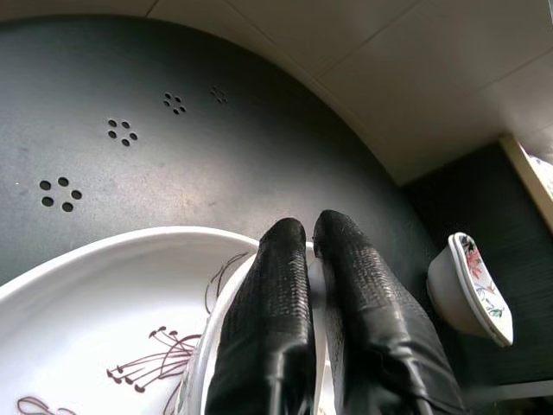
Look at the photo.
The bowl seen at [467, 290] and the spot at [203, 178]: which is further from the camera?
Answer:
The bowl seen at [467, 290]
Tell me how far it is between the plate seen at [78, 294] and the spot at [172, 259].
Answer:
~3.8cm
What's the length of the vector from the spot at [155, 397] to the bowl seen at [467, 290]?
Answer:
~36.7cm
